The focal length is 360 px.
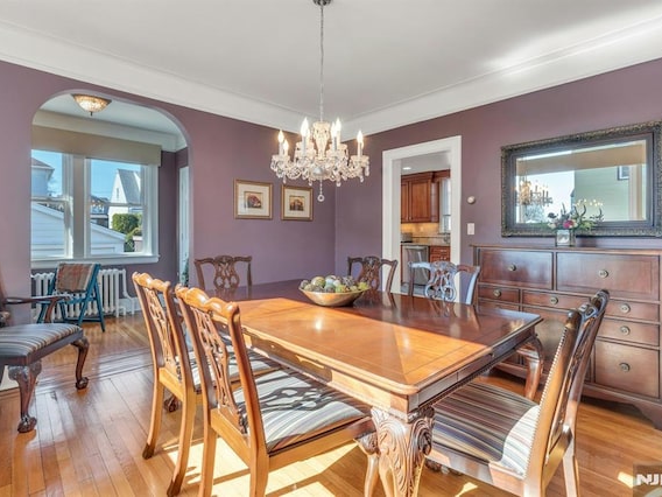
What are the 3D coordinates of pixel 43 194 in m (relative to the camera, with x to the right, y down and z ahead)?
(-3.68, -0.69, 4.69)

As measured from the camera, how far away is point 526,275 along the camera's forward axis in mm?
2747

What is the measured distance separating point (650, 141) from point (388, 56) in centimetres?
205

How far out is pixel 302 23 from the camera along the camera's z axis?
259cm

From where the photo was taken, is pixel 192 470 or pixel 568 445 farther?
pixel 192 470

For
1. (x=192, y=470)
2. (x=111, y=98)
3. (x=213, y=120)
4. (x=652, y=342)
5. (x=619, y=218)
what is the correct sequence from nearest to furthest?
(x=192, y=470) → (x=652, y=342) → (x=619, y=218) → (x=111, y=98) → (x=213, y=120)

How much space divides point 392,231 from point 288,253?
51.2 inches

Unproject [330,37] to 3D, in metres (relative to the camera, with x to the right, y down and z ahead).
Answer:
(0.00, -1.61, 2.78)

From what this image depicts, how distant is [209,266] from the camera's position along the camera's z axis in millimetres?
3865

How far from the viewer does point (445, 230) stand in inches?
299

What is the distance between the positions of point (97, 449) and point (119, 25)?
2814 mm

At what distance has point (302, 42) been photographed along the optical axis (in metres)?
2.84

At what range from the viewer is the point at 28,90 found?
285 cm

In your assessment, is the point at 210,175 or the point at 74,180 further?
the point at 74,180

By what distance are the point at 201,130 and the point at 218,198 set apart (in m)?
0.72

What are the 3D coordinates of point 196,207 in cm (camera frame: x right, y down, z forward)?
(-138, -42, 373)

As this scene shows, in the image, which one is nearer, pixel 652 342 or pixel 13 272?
pixel 652 342

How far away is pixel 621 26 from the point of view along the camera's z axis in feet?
8.42

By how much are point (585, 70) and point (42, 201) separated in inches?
237

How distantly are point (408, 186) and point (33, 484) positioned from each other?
7.45 m

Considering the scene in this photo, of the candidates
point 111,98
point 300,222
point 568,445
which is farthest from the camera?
point 300,222

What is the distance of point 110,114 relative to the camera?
472 cm

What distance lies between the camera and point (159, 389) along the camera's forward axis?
1.94m
